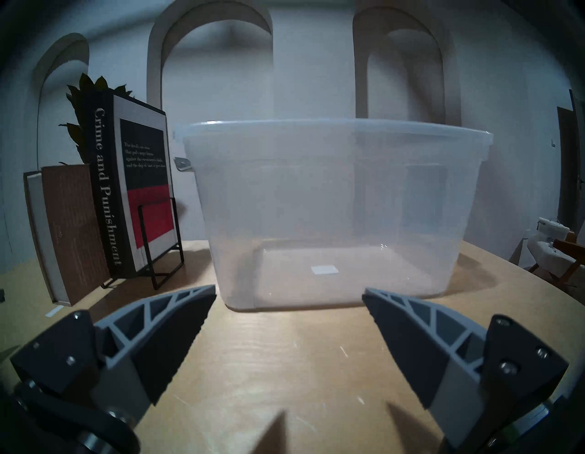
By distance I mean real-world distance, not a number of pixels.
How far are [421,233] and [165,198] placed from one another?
0.425 metres

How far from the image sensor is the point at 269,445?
0.130m

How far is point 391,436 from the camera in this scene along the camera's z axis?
0.128 m

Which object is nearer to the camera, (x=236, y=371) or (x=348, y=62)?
(x=236, y=371)

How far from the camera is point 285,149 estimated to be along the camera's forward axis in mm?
217

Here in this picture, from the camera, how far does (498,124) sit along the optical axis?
135.3 cm

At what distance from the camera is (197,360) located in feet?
0.683

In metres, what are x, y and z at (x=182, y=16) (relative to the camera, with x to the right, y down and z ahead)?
(-0.756, -1.488, 1.256)

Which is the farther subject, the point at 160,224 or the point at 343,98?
the point at 343,98

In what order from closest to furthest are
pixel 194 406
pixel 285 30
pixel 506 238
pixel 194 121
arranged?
pixel 194 406 < pixel 285 30 < pixel 194 121 < pixel 506 238

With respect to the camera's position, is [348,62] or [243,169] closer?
[243,169]

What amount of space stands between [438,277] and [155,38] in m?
1.937

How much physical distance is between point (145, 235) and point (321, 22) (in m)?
1.582

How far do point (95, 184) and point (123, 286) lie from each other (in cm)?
18.3

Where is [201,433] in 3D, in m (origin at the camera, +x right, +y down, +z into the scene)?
(-0.065, 0.153, 0.136)

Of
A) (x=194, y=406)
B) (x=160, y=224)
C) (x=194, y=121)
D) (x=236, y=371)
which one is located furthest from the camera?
(x=194, y=121)

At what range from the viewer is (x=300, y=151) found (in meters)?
0.219

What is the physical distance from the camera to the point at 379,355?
0.210m

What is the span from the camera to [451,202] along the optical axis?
0.832 feet

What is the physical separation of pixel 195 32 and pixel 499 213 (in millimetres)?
2631

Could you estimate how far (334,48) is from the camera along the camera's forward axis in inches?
48.03

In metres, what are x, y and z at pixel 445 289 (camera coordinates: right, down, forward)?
(0.225, 0.091, 0.297)

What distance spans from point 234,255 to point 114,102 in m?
0.266
